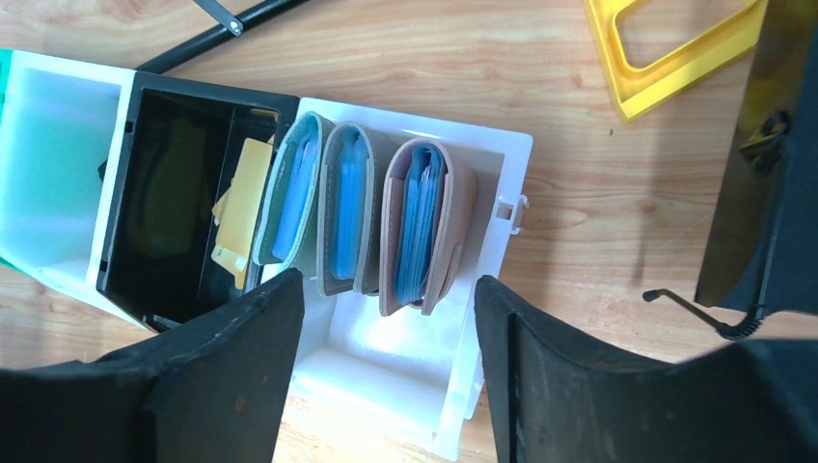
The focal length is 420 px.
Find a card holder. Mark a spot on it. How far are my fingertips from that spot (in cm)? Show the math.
Where the fingertips would meet: pixel (388, 279), depth ≈ 14.9 cm
Card holder: pixel (427, 200), depth ≈ 17.0 cm
Ahead = object depth - fingertip depth = 17.0 - 14.9 = 2.1 cm
Right of the fingertips ≈ 1.5 cm
Down from the fingertips ≈ -3.0 cm
Distance = sqrt(ahead^2 + right^2 + down^2) = sqrt(2.1^2 + 1.5^2 + (-3.0)^2) = 4.0 cm
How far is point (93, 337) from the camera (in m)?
0.375
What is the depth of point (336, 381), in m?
0.259
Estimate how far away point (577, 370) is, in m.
0.060
